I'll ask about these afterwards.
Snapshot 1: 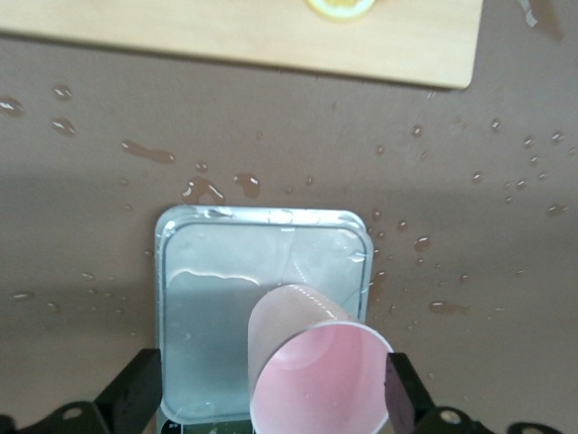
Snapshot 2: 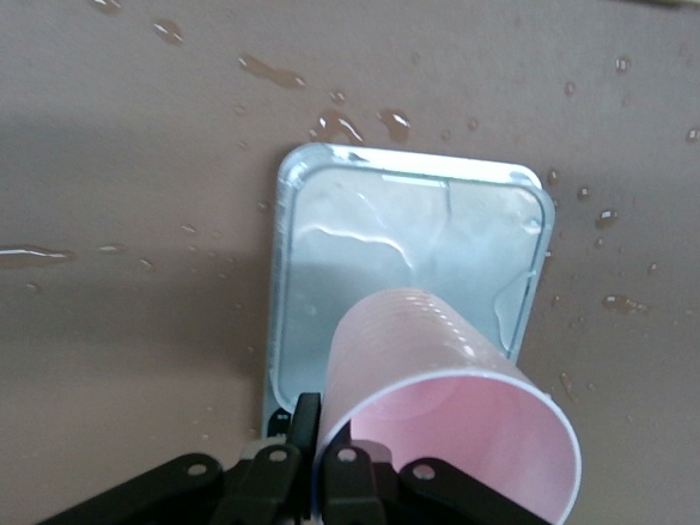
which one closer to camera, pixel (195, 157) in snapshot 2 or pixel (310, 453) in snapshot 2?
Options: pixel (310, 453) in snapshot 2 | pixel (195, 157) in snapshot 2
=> pixel (310, 453) in snapshot 2
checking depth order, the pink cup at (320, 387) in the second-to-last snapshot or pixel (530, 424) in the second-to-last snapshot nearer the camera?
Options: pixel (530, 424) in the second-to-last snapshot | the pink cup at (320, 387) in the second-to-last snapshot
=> pixel (530, 424) in the second-to-last snapshot
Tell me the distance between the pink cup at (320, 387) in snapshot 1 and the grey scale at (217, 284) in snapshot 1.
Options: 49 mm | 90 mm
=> 90 mm
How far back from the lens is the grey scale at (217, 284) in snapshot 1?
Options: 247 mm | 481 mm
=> 247 mm
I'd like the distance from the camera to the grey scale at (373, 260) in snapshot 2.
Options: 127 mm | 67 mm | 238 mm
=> 238 mm
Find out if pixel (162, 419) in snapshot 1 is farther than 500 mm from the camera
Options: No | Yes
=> No
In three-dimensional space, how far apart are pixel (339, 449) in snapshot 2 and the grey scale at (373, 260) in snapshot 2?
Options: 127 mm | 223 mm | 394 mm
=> 127 mm
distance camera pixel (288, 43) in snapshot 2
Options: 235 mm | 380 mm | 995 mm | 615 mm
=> 235 mm
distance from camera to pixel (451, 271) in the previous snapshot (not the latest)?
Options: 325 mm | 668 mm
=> 325 mm
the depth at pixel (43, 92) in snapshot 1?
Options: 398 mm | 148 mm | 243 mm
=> 243 mm
